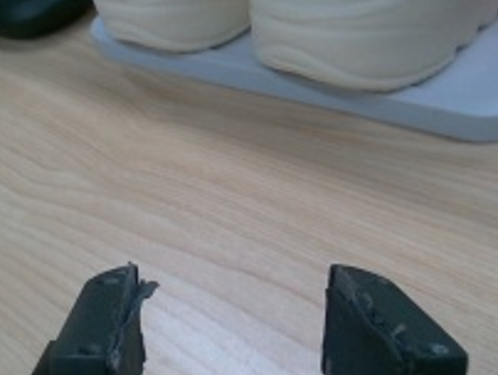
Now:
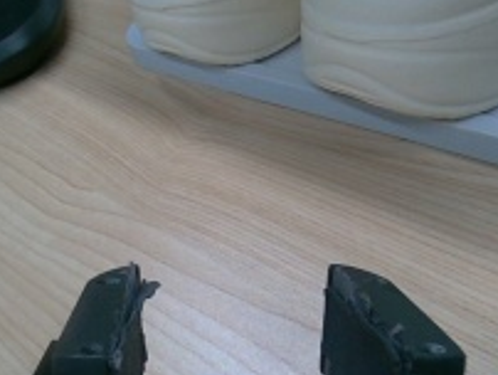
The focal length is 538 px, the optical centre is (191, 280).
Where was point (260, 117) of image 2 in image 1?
[217, 98]
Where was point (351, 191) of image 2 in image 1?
[300, 159]
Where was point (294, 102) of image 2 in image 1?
[248, 84]
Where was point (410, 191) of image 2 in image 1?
[352, 157]
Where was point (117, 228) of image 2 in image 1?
[86, 202]
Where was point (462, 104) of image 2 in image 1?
[393, 77]
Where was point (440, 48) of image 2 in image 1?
[369, 25]
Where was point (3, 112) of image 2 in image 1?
out of view
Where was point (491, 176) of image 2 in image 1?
[423, 141]
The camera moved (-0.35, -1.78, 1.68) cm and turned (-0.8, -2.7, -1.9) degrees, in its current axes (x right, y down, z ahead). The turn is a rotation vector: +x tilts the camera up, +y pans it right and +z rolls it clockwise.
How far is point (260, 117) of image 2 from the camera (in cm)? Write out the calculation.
Same point in image 1: (217, 98)
Lens distortion: small
Corrected for the turn = (217, 98) rotated by (0.8, 2.7, 1.9) degrees = (249, 90)
Disparity in y = 90 - 117 = -27 px
Pixels from centre = 90 - 280 = -190 px
Depth = (focal length · move down - pixels from centre · move ahead) / disparity = (538 · (-1.78) - (-190) · 1.68) / (-27) = (-957.64 - (-319.2)) / (-27) = -638.44 / (-27) = 23.6 cm
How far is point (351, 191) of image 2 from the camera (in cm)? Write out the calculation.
Same point in image 1: (300, 159)
Lens distortion: small
Corrected for the turn = (300, 159) rotated by (0.8, 2.7, 1.9) degrees = (331, 154)
Disparity in y = 154 - 191 = -37 px
Pixels from centre = 154 - 280 = -126 px
Depth = (focal length · move down - pixels from centre · move ahead) / disparity = (538 · (-1.78) - (-126) · 1.68) / (-37) = (-957.64 - (-211.68)) / (-37) = -745.96 / (-37) = 20.2 cm
